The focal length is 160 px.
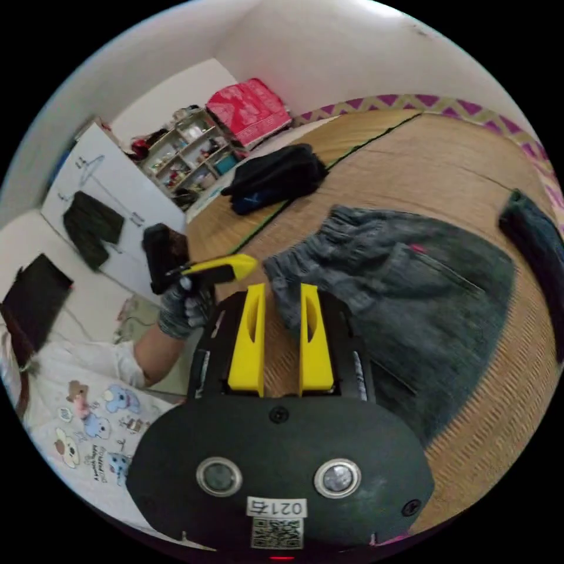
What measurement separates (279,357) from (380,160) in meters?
0.631

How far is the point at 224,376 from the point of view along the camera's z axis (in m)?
0.060

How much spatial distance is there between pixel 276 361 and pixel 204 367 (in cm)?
20.3

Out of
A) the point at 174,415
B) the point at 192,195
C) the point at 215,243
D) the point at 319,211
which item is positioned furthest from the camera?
the point at 192,195

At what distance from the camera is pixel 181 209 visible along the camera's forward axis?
1.749 metres

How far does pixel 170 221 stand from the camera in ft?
5.573

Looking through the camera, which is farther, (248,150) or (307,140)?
(248,150)

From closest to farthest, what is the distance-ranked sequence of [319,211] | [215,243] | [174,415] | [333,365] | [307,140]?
[174,415], [333,365], [319,211], [215,243], [307,140]

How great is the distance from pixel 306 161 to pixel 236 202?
0.291 meters

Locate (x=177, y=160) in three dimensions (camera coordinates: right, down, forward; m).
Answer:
(-1.508, -1.806, 1.655)

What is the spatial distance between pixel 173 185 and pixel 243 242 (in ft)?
7.683

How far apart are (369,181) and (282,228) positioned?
0.274 metres

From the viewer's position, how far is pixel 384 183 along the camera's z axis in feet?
1.079

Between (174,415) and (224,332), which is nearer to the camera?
(174,415)

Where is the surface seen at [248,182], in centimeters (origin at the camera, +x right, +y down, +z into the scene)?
(-11.8, -35.2, 48.8)

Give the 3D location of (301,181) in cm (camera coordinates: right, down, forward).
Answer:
(5.5, -31.0, 42.9)

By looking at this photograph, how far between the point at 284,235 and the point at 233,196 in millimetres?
320

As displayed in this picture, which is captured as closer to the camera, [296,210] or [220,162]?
[296,210]

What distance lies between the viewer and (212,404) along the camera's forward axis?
0.045 meters

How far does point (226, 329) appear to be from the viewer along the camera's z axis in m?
0.082

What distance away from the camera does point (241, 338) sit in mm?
78

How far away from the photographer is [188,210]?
1685 millimetres

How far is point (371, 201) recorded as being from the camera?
1.047 feet
